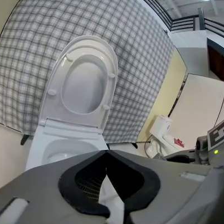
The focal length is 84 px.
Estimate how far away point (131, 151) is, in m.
1.11
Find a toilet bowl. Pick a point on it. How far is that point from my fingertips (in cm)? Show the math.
Where the fingertips would meet: at (107, 144), depth ≈ 11.0 cm
Toilet bowl: at (56, 151), depth ≈ 36.9 cm
Forward = object depth − fingertip depth = 36.9 − 11.0 = 25.9 cm
Right of the fingertips ≈ -23.7 cm
Down from the fingertips ≈ 18.2 cm
Straight-line distance = √(forward² + right² + down²) = √(25.9² + (-23.7)² + 18.2²) = 39.5 cm
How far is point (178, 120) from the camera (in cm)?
134.5
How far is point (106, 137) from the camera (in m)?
0.99
